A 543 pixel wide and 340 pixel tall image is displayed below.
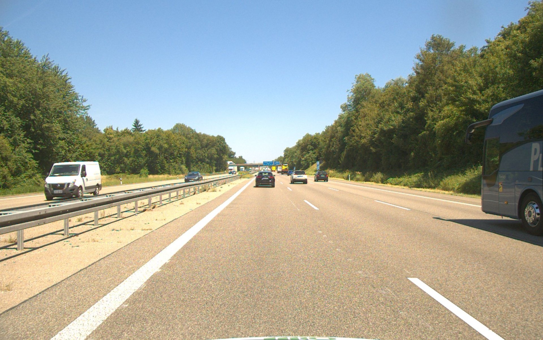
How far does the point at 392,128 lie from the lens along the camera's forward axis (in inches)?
2416

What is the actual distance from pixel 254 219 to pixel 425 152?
41.0 metres

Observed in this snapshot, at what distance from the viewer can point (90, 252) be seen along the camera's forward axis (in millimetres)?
8745

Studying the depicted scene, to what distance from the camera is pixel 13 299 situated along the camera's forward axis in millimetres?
5575

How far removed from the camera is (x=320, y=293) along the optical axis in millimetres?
5929

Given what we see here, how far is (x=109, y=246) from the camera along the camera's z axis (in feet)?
31.1

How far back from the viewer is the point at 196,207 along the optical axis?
65.0ft

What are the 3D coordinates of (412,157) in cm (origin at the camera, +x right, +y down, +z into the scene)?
(1578, -104, 5264)

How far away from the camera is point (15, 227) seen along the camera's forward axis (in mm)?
7863

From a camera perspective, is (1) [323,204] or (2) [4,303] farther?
(1) [323,204]

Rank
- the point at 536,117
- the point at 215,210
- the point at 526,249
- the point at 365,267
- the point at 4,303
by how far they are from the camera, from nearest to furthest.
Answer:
the point at 4,303 → the point at 365,267 → the point at 526,249 → the point at 536,117 → the point at 215,210

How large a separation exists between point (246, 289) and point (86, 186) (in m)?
26.6

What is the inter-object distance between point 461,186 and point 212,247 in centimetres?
2960

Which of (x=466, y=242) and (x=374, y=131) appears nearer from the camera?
(x=466, y=242)

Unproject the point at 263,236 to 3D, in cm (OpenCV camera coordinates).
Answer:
(-30, 158, 1098)

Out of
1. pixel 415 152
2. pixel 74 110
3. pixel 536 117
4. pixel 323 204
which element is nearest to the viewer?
pixel 536 117

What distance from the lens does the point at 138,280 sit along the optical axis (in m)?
6.54

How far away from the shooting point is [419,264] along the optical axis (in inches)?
307

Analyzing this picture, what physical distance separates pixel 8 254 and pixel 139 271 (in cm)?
334

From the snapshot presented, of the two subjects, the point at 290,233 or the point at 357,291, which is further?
the point at 290,233

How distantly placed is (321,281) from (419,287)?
1.34 metres

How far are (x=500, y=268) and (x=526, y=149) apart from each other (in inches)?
208

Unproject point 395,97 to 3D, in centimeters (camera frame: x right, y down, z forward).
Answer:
(1817, -1009, 6930)
